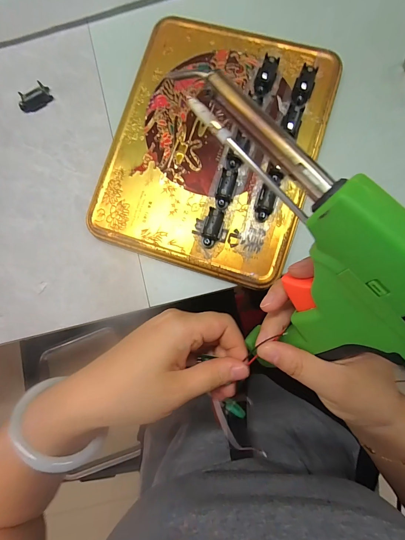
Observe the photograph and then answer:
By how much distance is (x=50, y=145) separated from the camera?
301 mm

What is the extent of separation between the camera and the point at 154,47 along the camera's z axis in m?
0.281

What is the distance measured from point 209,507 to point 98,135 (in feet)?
1.138

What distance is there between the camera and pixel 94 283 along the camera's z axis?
28.1 cm

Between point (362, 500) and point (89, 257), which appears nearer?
point (362, 500)

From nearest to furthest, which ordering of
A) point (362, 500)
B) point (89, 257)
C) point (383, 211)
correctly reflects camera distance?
point (383, 211) → point (362, 500) → point (89, 257)

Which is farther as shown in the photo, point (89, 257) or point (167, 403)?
point (89, 257)

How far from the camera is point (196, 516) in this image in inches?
8.07

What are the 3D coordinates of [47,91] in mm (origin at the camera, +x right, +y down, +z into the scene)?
(-165, -190, 300)

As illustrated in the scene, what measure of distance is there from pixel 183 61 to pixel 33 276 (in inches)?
10.28

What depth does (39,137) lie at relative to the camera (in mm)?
301

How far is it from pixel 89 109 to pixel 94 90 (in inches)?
0.82

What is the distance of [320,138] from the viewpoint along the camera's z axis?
26.4cm

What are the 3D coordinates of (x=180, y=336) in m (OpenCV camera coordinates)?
(-0.013, 0.040, 0.173)

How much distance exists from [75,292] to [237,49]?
0.943 ft

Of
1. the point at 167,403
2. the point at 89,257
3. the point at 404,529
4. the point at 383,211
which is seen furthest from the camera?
the point at 89,257

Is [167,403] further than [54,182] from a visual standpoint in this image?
No

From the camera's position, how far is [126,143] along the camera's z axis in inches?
10.87

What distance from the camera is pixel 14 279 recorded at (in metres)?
0.287

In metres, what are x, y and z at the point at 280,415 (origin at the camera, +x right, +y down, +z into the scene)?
(0.093, 0.174, 0.337)

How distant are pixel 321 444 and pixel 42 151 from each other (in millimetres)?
455

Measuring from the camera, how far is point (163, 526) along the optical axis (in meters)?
0.202

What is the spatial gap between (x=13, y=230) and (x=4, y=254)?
2.6cm
